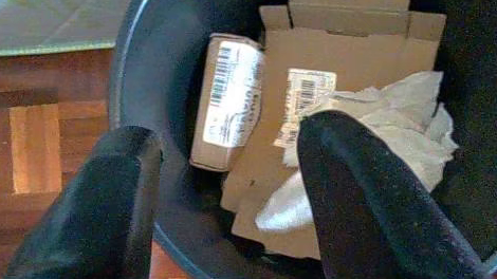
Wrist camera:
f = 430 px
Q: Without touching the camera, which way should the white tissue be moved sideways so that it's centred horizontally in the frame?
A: Left.
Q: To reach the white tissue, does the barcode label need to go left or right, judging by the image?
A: Right.
